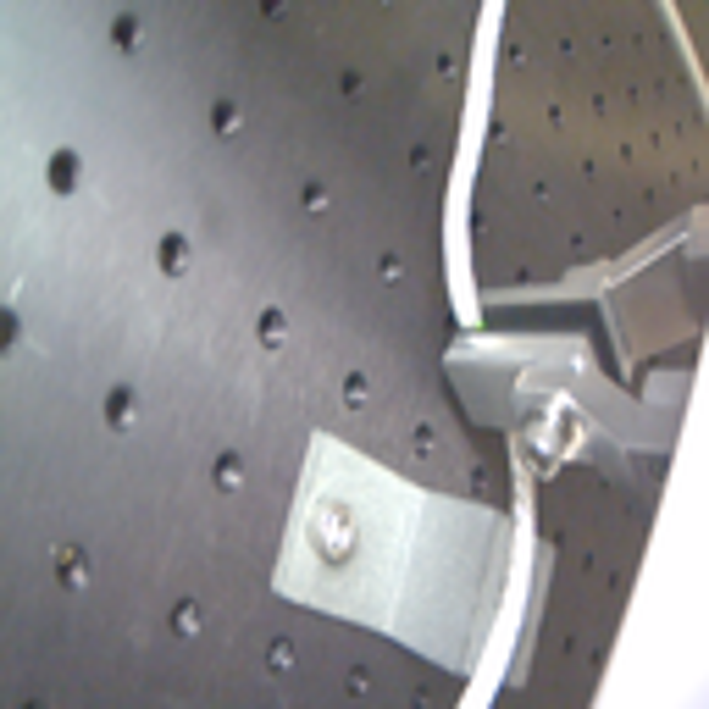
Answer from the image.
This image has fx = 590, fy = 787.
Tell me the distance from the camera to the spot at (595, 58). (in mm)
205
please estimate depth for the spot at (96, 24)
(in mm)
100
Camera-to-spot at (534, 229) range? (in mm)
179
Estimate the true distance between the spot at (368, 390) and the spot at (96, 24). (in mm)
85
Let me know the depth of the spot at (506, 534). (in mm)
129
